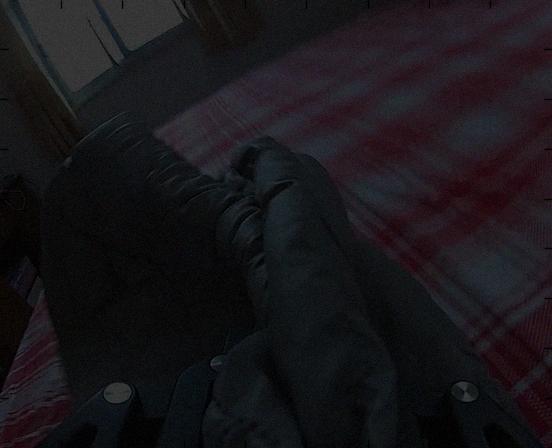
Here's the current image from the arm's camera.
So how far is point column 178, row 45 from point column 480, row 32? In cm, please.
179

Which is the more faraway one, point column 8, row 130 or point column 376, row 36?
point column 8, row 130

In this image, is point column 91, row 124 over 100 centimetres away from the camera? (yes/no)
Yes

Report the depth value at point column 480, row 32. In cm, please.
60

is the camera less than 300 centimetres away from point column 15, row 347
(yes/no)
Yes

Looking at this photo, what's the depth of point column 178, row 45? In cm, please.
187

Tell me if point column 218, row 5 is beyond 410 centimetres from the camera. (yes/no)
No

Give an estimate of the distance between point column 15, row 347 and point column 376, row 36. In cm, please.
202

